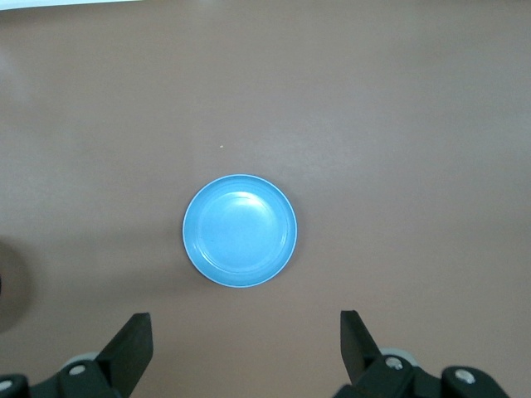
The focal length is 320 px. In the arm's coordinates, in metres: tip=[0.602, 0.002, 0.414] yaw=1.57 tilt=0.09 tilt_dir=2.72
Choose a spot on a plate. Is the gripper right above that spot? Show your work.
Plate: pixel (241, 221)
Going straight down, the gripper lands at: (250, 226)
Offset right in the picture ≈ -0.017 m
Offset up in the picture ≈ 0.009 m
Picture right, in the arm's axes = (cos(yaw), sin(yaw)) = (cos(1.57), sin(1.57)) = (0.001, 1.000)
Picture up, in the arm's axes = (-sin(yaw), cos(yaw)) = (-1.000, 0.001)
Move = offset right * picture right + offset up * picture up = -0.017 * (0.001, 1.000) + 0.009 * (-1.000, 0.001) = (-0.009, -0.017) m
New position = tip + move = (0.602, 0.002) + (-0.009, -0.017) = (0.593, -0.015) m
Length of the move = sqrt((-0.009)^2 + (-0.017)^2) = 0.019 m
Lined up (within 0.02 m)? 0.019 < 0.02, so yes
